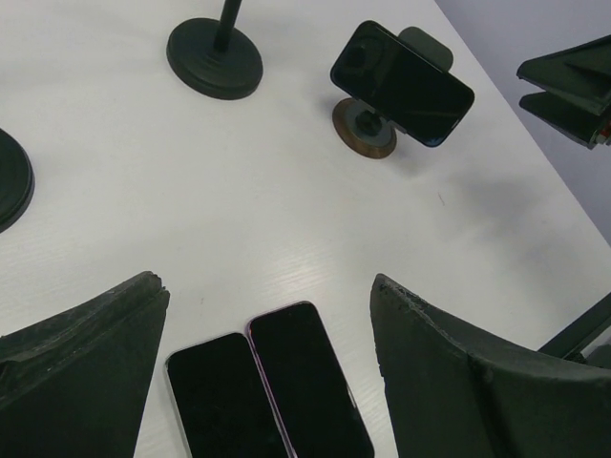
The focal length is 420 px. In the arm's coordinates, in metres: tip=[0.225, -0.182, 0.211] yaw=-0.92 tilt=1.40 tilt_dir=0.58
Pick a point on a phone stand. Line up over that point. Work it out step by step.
Phone stand: pixel (212, 54)
Spot straight below the gripper: (173, 372)
Offset right in the image ≈ -0.005 m (measured in the arm's xy plane; from this camera angle, the point appears right of the landing spot)
Offset up in the image ≈ 0.337 m
Image right, in the arm's axes = (cos(yaw), sin(yaw)) = (cos(-0.92), sin(-0.92)) = (0.606, -0.796)
Image up, in the arm's axes = (-sin(yaw), cos(yaw)) = (0.796, 0.606)
Move = offset right × image right + offset up × image up = -0.005 × (0.606, -0.796) + 0.337 × (0.796, 0.606) = (0.265, 0.208) m
New position = tip + move = (0.225, -0.182) + (0.265, 0.208) = (0.490, 0.026) m
Length of the move = √(0.265² + 0.208²) = 0.337 m
Lined up to begin with (within 0.02 m)? 0.337 ≥ 0.02, so no
